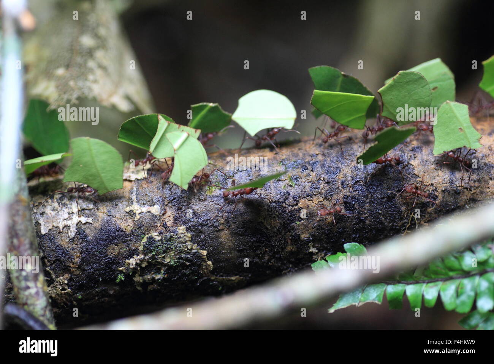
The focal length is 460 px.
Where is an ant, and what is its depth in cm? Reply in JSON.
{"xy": [267, 137], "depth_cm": 10.4}
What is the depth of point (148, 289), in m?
0.093
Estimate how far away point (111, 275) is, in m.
0.090
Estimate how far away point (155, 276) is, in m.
0.091
